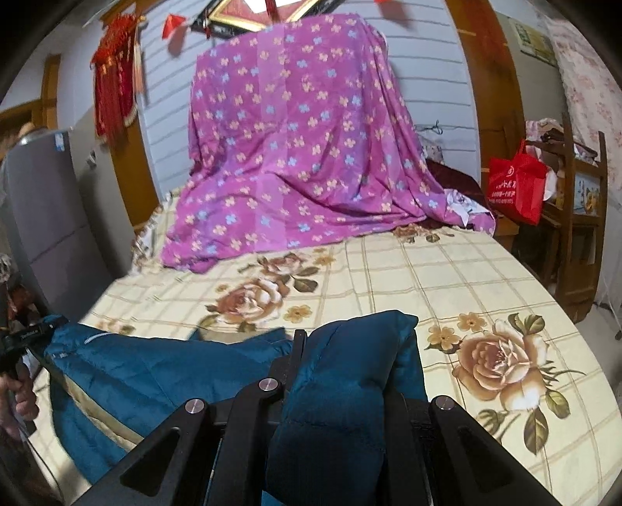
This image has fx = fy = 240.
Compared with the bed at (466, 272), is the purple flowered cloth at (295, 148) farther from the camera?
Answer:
yes
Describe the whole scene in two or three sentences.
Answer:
A bed with a cream, checked, flower-printed sheet fills most of the view, with a purple flowered cloth draped at its far end. In the foreground, a dark blue padded item lies by the black gripper. Around the bed are a grey appliance-like cabinet on the left, a wooden chair with a red bag on the right, and red hanging decorations on the wall.
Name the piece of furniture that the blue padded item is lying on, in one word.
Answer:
Bed
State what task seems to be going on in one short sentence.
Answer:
A blue padded garment or cover is being handled, probably folded, on a bed.
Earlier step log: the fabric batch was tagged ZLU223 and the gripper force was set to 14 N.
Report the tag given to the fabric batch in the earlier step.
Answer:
The fabric batch was tagged ZLU223.
